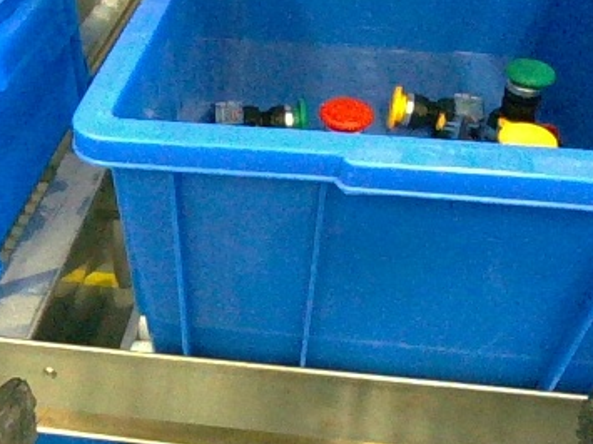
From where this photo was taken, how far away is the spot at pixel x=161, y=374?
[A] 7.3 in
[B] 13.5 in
B
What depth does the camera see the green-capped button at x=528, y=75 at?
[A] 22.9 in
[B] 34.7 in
A
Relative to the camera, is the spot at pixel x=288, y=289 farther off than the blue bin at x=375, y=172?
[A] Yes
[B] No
A
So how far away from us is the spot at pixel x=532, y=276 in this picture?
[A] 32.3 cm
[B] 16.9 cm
A
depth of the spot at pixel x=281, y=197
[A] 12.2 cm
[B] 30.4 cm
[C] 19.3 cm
B
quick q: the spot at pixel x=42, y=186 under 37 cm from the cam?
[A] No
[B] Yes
A
